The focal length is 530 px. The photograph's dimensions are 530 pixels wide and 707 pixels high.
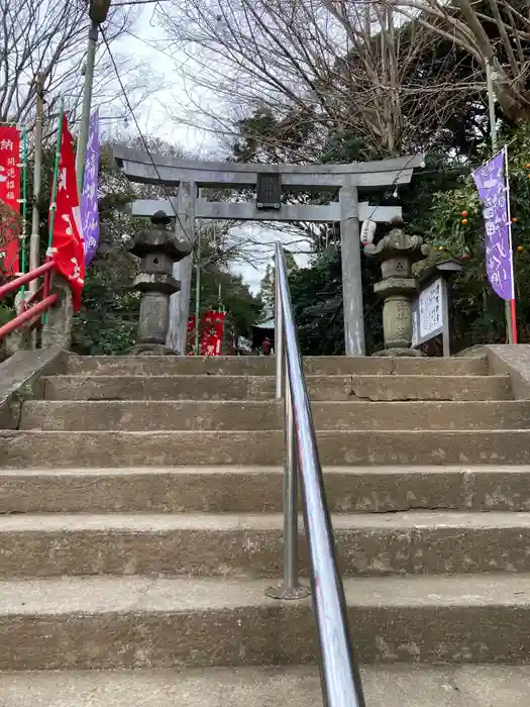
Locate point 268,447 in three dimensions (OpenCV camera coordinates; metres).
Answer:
(0.01, 0.45, 2.53)

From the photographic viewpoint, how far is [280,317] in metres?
2.78

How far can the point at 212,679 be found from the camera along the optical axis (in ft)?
4.91

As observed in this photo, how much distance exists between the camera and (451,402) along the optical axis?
2955mm

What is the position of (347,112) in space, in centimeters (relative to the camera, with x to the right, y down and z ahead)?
(175, -509, 1131)

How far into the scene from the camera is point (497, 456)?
8.38 ft

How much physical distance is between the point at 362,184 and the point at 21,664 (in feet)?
27.0

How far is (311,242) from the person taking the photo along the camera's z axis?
15.7 meters

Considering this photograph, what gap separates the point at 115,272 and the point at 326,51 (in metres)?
6.40

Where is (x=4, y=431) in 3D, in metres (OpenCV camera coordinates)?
(-1.23, 0.37, 2.53)

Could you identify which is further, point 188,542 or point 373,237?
point 373,237

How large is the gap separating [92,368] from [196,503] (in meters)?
1.82

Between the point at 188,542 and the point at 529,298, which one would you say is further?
the point at 529,298

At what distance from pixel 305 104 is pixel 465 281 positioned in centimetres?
707

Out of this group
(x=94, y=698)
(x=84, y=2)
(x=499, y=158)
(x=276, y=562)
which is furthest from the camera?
(x=84, y=2)

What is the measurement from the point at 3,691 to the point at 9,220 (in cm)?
555

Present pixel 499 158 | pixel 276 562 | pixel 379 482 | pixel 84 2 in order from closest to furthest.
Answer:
pixel 276 562 → pixel 379 482 → pixel 499 158 → pixel 84 2

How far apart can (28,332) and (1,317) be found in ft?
3.84

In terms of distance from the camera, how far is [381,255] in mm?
5312

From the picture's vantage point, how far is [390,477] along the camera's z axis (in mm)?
2227

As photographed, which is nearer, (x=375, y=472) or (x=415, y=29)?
(x=375, y=472)

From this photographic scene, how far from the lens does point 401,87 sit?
358 inches

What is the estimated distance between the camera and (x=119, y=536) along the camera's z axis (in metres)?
1.90
